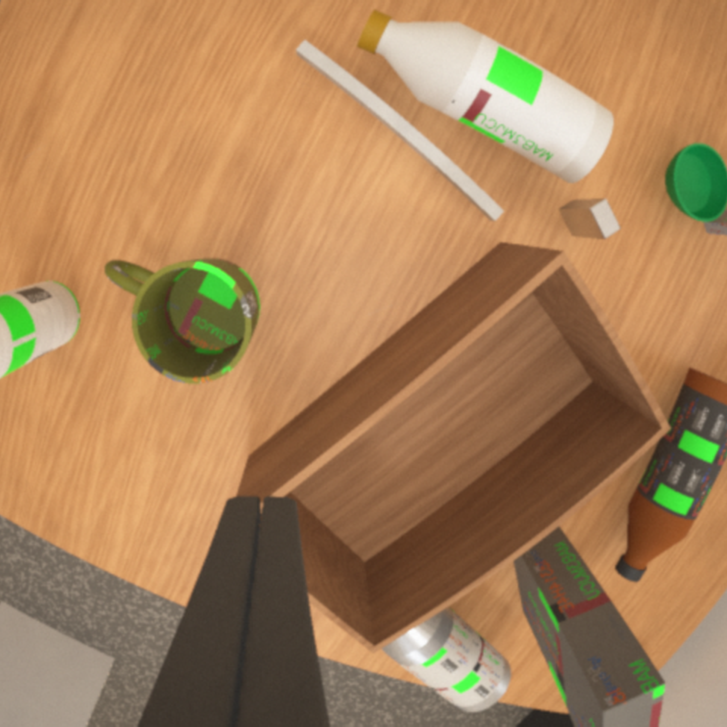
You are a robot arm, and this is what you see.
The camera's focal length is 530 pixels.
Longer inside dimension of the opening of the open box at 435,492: 248 mm
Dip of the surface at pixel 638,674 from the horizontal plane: 90 degrees
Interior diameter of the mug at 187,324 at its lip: 71 mm
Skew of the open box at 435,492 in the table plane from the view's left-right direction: 40 degrees
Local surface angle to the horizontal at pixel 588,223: 89 degrees
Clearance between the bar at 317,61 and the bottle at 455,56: 17 mm
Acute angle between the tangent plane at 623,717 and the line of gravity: 90 degrees
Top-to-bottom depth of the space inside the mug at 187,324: 67 mm
